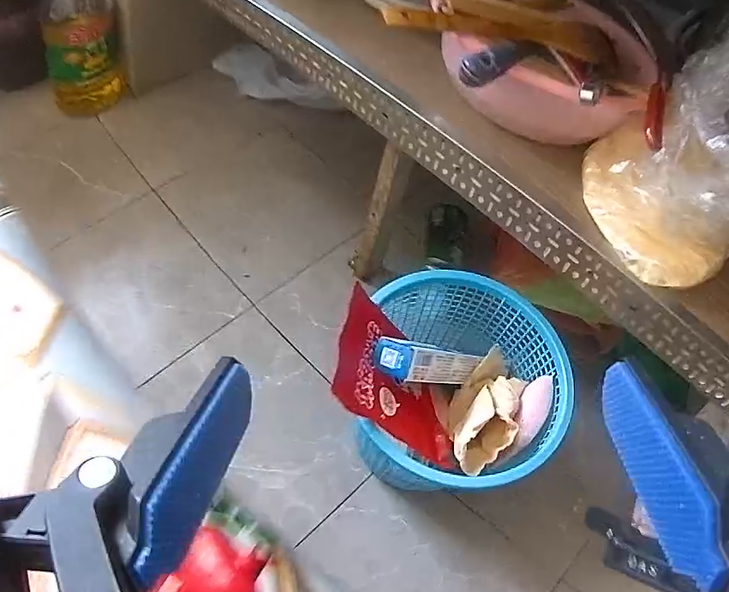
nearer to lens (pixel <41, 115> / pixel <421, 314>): pixel <421, 314>
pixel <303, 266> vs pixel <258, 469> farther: pixel <303, 266>
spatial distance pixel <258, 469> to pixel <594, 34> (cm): 66.6
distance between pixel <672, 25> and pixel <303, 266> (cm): 66.4
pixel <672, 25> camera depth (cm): 56.5
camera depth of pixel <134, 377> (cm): 68.1
